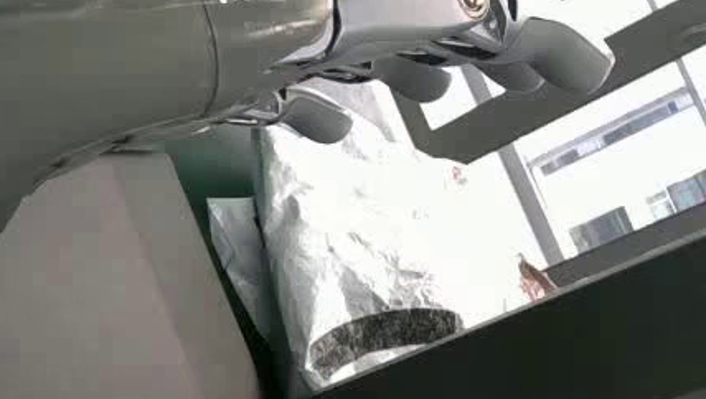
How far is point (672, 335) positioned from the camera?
9.43 inches

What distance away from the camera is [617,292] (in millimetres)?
250

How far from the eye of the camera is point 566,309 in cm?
26.0

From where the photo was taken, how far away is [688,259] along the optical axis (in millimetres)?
238

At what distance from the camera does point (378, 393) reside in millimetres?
300
